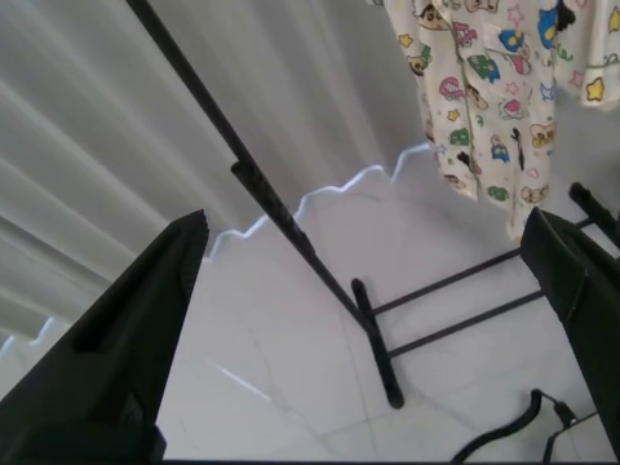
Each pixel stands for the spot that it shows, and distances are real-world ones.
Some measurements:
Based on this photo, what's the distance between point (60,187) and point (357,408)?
1.063 meters
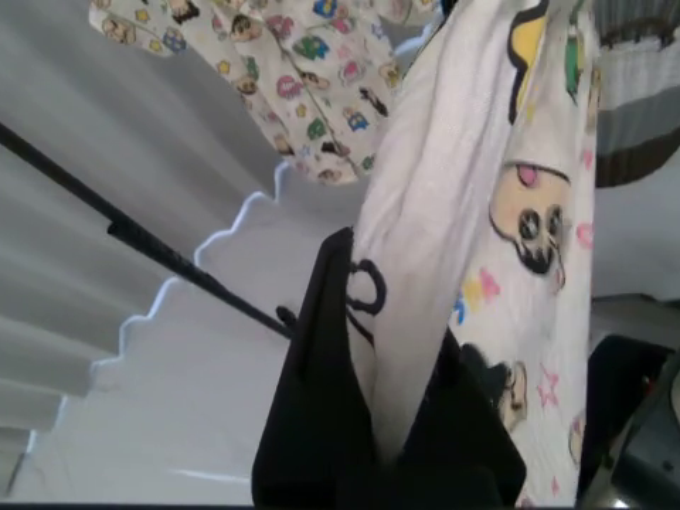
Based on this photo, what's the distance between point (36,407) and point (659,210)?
1.840 meters
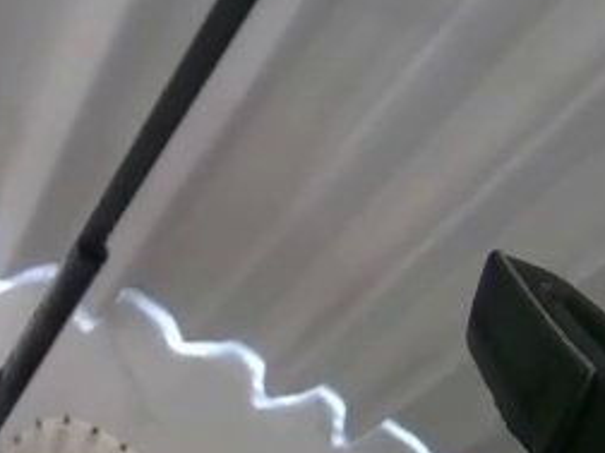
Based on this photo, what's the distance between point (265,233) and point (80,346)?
0.397 meters
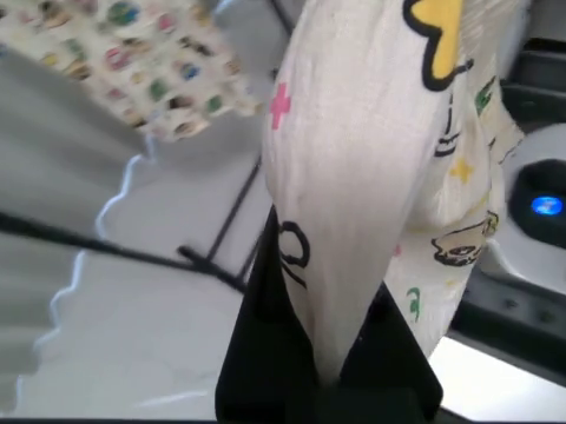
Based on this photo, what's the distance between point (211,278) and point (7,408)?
0.942 meters
